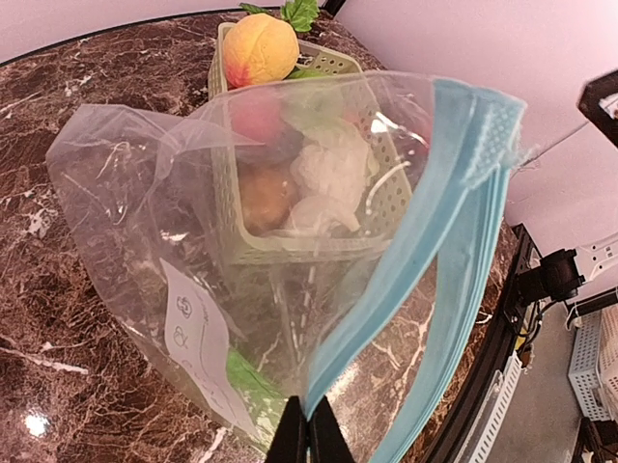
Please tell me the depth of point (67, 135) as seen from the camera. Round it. 28 cm
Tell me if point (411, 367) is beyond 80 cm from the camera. No
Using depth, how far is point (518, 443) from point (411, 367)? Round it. 31 cm
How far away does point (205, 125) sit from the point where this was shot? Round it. 32 cm
